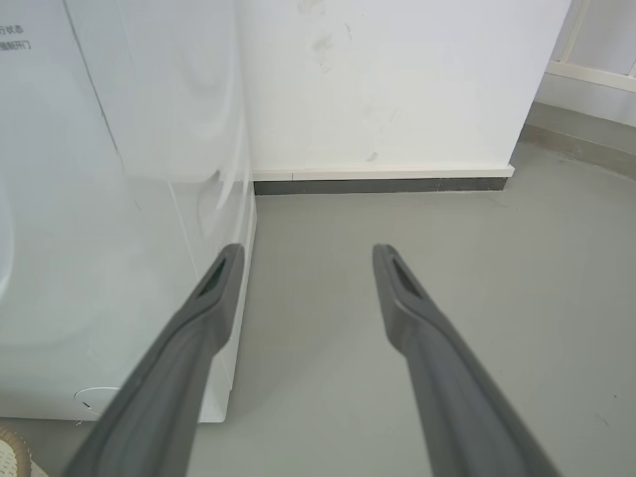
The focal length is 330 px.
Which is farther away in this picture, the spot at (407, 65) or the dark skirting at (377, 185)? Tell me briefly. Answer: the dark skirting at (377, 185)
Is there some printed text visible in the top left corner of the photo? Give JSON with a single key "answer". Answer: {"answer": "yes"}
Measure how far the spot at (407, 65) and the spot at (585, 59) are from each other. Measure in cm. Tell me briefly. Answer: 85.4 cm or so.
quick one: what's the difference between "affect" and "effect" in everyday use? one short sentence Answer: "Affect" is usually a verb meaning to influence, while "effect" is usually a noun meaning a result.
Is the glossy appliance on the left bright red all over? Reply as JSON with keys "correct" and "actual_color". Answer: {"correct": false, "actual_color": "white"}
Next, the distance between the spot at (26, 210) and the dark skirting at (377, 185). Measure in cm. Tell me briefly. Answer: approx 80.2 cm
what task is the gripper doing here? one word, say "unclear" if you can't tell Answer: Unclear
